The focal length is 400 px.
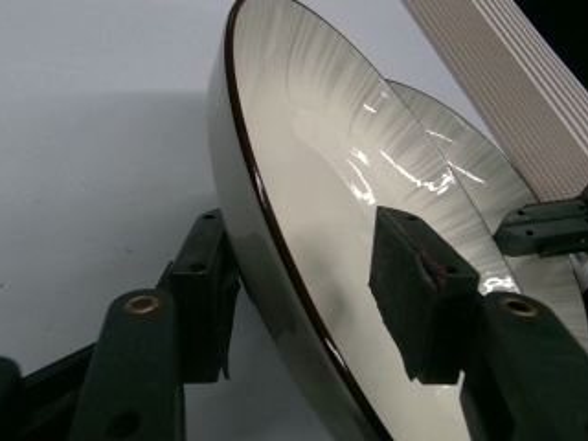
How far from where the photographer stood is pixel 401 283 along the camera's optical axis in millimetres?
87

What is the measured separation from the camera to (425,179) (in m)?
0.22

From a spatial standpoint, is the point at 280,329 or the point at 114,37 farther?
the point at 114,37

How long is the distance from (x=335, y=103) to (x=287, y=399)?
0.429ft

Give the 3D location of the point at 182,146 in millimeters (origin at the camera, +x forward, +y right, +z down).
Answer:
(183, -52, -35)

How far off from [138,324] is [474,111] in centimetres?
36.2

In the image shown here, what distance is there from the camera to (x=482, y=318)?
6.9 cm

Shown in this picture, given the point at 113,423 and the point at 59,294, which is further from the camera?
the point at 59,294

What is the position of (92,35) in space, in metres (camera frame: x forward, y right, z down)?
(0.185, -0.097, -0.089)

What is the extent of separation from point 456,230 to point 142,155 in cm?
16.1

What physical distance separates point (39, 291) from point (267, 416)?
9.0cm

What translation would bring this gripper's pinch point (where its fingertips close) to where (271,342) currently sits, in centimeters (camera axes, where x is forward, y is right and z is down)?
(4.4, -1.2, 4.1)

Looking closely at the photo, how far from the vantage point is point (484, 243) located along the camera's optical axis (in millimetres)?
213

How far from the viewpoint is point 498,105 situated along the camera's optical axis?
38.1 cm

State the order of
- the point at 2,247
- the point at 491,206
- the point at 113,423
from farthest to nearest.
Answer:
the point at 491,206
the point at 2,247
the point at 113,423

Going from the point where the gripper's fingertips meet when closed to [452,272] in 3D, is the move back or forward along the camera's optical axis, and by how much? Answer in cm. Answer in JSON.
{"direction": "back", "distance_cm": 3.9}

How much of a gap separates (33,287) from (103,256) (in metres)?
0.02

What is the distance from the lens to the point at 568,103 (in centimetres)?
47.5

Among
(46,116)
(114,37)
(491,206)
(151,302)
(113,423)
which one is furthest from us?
(491,206)

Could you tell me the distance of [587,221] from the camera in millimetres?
199

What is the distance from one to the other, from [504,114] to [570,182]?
86mm

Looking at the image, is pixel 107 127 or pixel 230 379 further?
pixel 107 127

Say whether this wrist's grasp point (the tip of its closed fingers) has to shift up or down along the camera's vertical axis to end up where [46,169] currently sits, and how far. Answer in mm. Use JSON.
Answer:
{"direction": "up", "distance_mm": 27}

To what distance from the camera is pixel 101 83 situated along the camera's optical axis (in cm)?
17.6

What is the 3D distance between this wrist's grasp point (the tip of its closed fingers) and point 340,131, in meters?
0.10

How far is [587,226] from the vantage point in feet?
0.64

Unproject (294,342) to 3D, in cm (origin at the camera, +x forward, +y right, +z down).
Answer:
(6.8, 0.0, 2.1)
